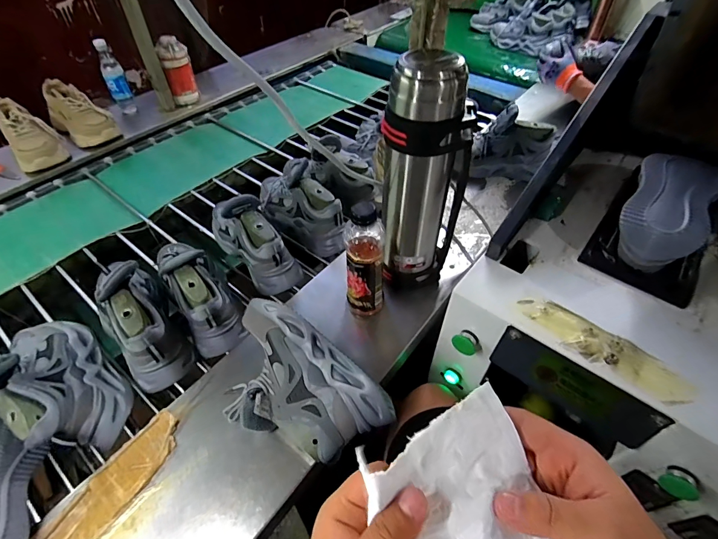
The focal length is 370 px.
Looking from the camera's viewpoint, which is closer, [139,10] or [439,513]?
[439,513]

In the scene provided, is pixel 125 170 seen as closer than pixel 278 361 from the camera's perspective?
No

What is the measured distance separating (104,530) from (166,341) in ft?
0.839

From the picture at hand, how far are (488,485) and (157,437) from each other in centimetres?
51.6

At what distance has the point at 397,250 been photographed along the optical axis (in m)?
0.681

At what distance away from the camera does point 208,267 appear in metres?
0.746

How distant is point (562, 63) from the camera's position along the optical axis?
1125mm

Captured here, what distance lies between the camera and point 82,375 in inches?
23.25

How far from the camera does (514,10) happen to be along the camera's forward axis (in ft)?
5.568

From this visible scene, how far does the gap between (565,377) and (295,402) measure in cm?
36.9

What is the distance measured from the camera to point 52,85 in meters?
1.082

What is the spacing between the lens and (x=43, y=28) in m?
1.955

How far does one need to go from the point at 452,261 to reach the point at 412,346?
20.4cm

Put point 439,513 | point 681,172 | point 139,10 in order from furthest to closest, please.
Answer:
point 139,10
point 681,172
point 439,513

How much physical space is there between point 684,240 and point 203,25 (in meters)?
0.607

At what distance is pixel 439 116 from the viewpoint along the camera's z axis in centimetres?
50.5

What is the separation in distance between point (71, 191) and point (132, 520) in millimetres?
887

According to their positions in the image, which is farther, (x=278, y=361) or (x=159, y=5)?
(x=159, y=5)

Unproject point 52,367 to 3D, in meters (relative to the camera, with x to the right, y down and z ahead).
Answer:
(-0.479, 0.153, 0.585)

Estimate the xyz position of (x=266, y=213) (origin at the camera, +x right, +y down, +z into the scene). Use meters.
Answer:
(-0.222, -0.134, 0.896)

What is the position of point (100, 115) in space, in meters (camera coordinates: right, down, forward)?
(-0.738, -0.441, 1.071)

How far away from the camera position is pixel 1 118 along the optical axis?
97.7 centimetres

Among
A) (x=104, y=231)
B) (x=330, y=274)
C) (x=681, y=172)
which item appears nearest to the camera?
(x=681, y=172)
